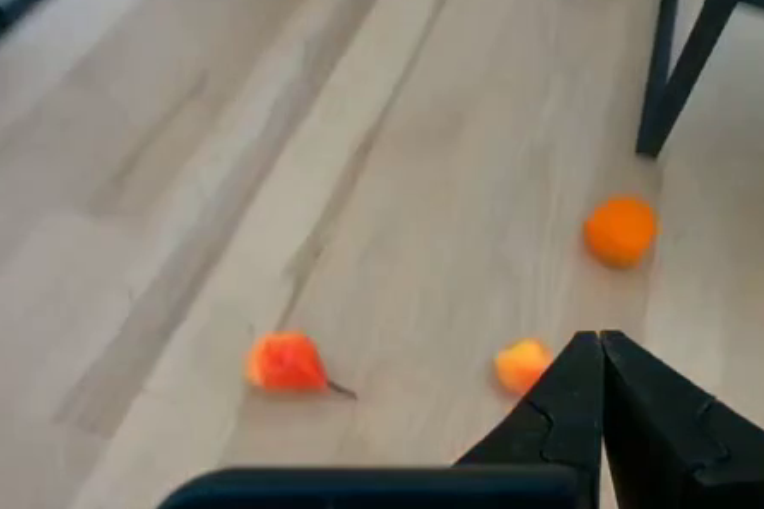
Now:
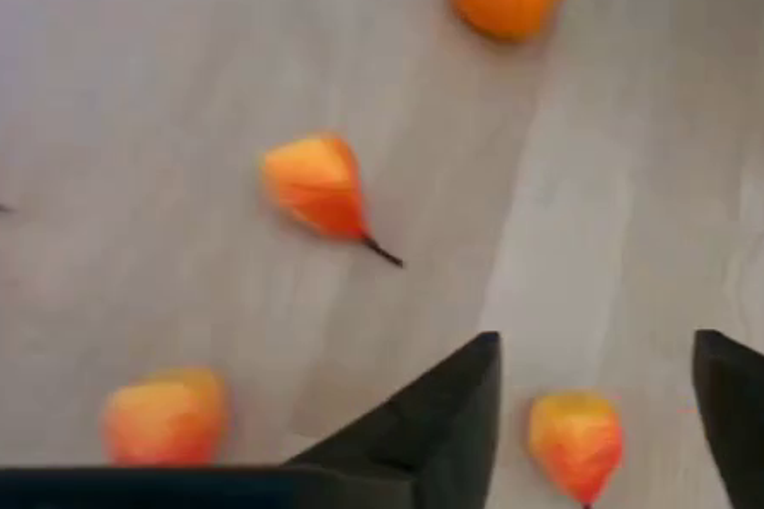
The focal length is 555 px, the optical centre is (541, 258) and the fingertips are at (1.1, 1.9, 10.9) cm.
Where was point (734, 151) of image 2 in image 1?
out of view
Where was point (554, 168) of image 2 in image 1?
[665, 345]
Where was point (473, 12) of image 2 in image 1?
[603, 255]
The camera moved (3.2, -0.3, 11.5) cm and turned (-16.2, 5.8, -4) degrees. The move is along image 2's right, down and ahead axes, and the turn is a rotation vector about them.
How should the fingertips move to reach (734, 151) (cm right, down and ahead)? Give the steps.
Match in image 1: out of view, so can't triangulate
Depth by eye ≈ 24.2 cm
Right of the camera = (x - centre x) · depth / focal length = (734 - 541) · 24.2 / 555 = 8.4 cm
Down from the camera = (y - centre y) · depth / focal length = (151 - 258) · 24.2 / 555 = -4.7 cm
From the fingertips = (right, down, depth) - fingertips = (8.4, -4.7, 24.2) - (1.1, 1.9, 10.9) = (7.3, -6.6, 13.3) cm
If I closed now, would that point be between the fingertips? no
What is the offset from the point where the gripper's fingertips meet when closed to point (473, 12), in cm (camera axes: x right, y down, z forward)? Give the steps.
Match in image 1: (603, 255)
Lens distortion: small
With the camera's turn undone = (603, 255) rotated by (16.2, -5.8, 4) degrees = (553, 97)
Disparity in y = 97 - 12 = 85 px
Pixels from centre = 97 - 258 = -161 px
Depth = (focal length · move down - pixels from centre · move ahead) / disparity = (555 · (-0.3) - (-161) · 11.5) / 85 = (-166.5 - (-1851.5)) / 85 = 1685 / 85 = 19.8 cm
Right of the camera = (x - centre x) · depth / focal length = (473 - 541) · 19.8 / 555 = -2.4 cm
Down from the camera = (y - centre y) · depth / focal length = (12 - 258) · 19.8 / 555 = -8.8 cm
From the fingertips = (right, down, depth) - fingertips = (-2.4, -8.8, 19.8) - (1.1, 1.9, 10.9) = (-3.5, -10.7, 8.9) cm
If I closed now, would that point be between the fingertips? no
